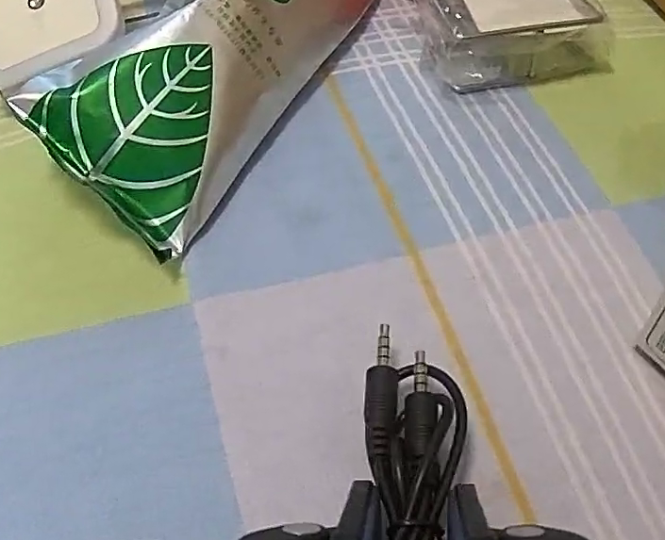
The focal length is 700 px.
Q1. What distance is there between the spot at pixel x=124, y=166 and the spot at pixel x=639, y=163? [m]
A1. 0.185 m

Q2. Compute the norm of the vector from the spot at pixel x=43, y=417 to the spot at pixel x=379, y=128. [m]
A2. 0.155 m

Q3. Let me know the depth of the spot at pixel x=124, y=166. [m]
A3. 0.215 m

Q4. what's the gap in depth from the spot at pixel x=43, y=417 to the spot at pixel x=489, y=145
[m]
A4. 0.064 m

Q5. closer to camera: the spot at pixel x=150, y=203 or the spot at pixel x=379, y=128?
A5. The spot at pixel x=150, y=203

